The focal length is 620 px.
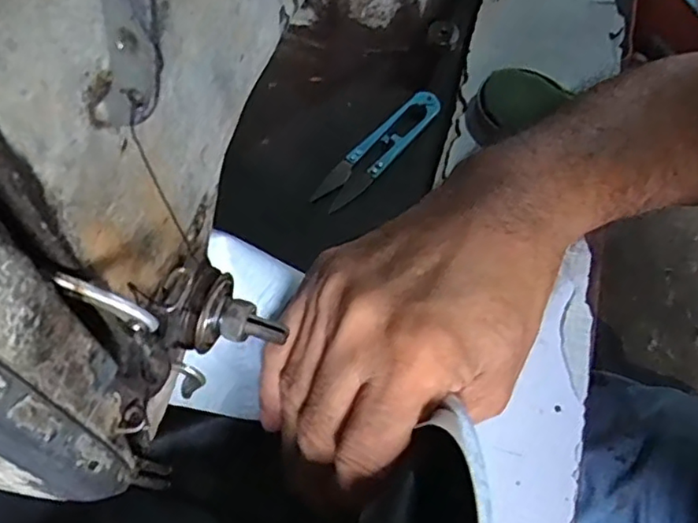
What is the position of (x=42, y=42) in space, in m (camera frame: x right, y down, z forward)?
(-0.043, -0.031, 0.087)

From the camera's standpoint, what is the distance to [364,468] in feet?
0.680

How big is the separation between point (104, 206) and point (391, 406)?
12.3 cm

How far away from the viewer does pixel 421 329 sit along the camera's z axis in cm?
20.1

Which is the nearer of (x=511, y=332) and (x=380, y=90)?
(x=511, y=332)

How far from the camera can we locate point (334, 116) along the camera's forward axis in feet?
1.239

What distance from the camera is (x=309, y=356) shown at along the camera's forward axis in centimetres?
23.4

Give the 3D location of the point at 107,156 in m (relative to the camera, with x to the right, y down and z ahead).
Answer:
(-0.043, -0.019, 0.109)

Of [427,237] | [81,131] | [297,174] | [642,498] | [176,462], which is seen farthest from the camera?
[642,498]

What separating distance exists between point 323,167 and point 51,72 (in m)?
0.272

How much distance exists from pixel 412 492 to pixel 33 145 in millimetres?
154

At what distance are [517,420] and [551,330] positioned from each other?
2.00 inches

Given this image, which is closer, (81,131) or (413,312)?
(81,131)

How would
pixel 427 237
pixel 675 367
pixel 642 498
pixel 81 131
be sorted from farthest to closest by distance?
pixel 675 367, pixel 642 498, pixel 427 237, pixel 81 131

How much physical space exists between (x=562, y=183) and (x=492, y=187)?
0.033 metres

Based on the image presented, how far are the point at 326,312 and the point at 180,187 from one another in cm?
9.8

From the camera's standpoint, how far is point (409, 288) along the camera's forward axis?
0.215 meters

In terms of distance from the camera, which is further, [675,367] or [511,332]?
[675,367]

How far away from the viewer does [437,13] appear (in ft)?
1.322

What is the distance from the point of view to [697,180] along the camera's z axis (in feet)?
1.053

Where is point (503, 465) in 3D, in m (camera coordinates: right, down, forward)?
(0.069, 0.091, 0.276)

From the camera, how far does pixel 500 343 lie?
0.714ft

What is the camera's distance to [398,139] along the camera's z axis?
0.363 metres
